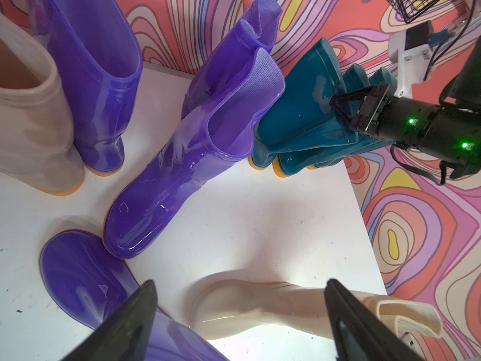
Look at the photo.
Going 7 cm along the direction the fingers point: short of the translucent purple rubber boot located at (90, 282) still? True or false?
true
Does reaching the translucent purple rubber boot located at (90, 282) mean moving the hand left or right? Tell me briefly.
Going by the photo, left.
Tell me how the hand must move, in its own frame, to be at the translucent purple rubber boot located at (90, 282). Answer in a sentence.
The gripper should go 19.3 cm to the left, 14.2 cm down and 11.2 cm forward.
